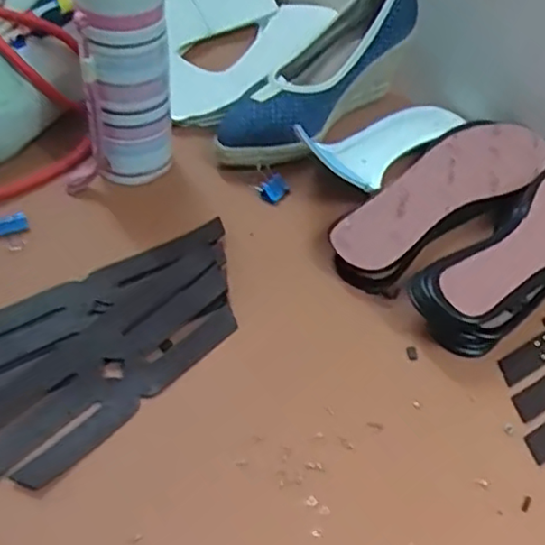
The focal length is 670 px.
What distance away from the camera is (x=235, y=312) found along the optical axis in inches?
18.68

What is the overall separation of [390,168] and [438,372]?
0.192m

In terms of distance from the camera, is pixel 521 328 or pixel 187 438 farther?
pixel 521 328

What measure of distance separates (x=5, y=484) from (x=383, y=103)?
46.8cm

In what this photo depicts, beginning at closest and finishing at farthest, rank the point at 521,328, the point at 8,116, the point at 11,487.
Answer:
the point at 11,487, the point at 521,328, the point at 8,116

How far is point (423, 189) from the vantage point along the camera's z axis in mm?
535

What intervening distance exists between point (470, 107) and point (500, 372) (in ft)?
0.965

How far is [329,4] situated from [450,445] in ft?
1.637

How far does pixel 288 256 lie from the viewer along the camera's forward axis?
19.78 inches

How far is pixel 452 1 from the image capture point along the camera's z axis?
61.6 cm

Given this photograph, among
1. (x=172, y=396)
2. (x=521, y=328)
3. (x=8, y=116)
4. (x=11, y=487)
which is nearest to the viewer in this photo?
(x=11, y=487)

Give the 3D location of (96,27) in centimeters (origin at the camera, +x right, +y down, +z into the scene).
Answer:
(-11.9, -16.5, 45.0)

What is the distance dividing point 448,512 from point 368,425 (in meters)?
0.069

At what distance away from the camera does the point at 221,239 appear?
0.504 meters

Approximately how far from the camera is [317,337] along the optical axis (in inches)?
18.31

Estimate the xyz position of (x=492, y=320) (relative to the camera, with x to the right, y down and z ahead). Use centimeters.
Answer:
(14.7, 3.2, 45.1)

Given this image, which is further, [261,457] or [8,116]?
[8,116]

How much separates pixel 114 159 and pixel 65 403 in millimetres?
206

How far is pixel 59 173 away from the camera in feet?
1.867

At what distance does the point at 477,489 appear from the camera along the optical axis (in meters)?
0.411

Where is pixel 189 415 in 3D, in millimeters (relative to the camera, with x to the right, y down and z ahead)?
(-52, 89, 428)

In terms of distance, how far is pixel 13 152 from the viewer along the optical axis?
0.550 meters

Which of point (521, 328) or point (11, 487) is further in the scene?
point (521, 328)
